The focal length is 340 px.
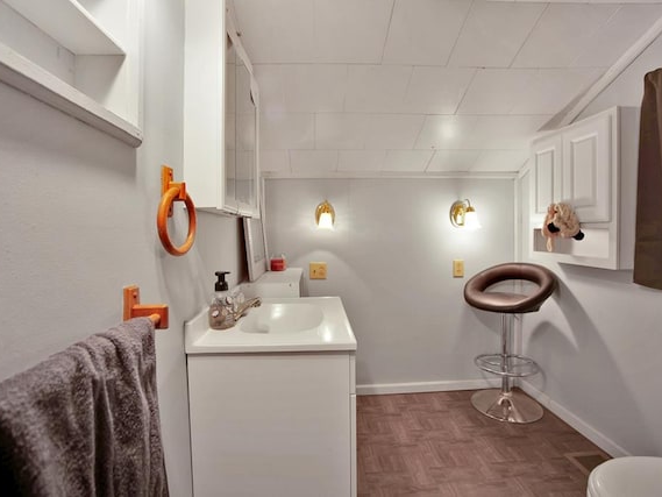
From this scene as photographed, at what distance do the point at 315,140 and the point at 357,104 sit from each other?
1.22 feet

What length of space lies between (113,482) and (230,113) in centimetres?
113

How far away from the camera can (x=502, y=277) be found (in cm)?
245

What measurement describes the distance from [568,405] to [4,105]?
287 centimetres

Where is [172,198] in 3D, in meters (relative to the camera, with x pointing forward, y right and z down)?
(0.85, -0.41, -0.13)

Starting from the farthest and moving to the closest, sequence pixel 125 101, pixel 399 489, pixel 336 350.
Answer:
pixel 399 489 > pixel 336 350 > pixel 125 101

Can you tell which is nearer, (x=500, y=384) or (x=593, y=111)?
(x=593, y=111)

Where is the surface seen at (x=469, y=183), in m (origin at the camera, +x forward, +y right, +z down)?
(2.58, 1.03, -0.49)

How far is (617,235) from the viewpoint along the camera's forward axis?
5.52 feet

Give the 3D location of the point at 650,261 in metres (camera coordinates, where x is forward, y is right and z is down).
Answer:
(1.59, 1.45, 0.06)

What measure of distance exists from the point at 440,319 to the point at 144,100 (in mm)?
2374

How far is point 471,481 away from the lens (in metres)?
1.71

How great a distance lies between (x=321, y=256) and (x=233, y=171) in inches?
52.3

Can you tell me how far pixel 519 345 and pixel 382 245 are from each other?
1319 millimetres

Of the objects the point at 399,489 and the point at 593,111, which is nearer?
the point at 399,489

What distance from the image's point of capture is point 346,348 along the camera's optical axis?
1111 mm

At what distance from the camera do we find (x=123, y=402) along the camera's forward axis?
1.80ft

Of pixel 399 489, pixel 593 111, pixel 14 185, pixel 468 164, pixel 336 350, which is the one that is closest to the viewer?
pixel 14 185

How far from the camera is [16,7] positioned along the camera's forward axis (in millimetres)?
558

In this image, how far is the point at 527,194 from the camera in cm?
253

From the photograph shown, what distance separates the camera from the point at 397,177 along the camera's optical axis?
2.51m

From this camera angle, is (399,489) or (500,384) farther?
(500,384)

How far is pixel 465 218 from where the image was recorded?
8.30 ft
